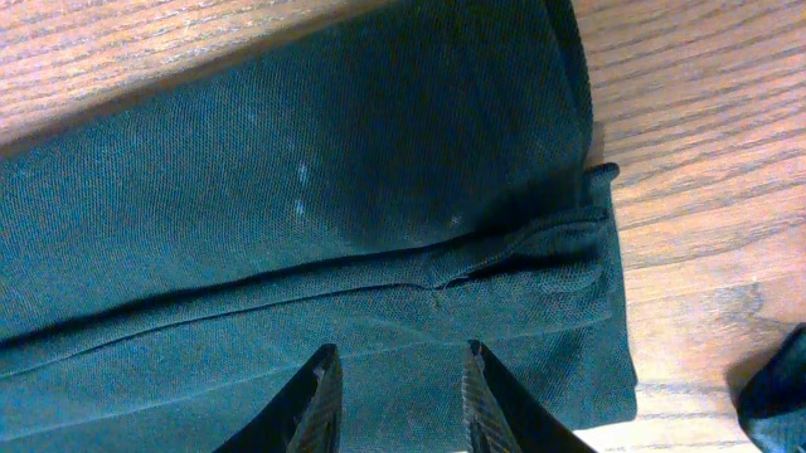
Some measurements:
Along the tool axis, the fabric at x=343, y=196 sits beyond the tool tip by 0.050 metres.
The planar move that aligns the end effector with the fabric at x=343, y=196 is 0.018 metres left and 0.025 metres up.
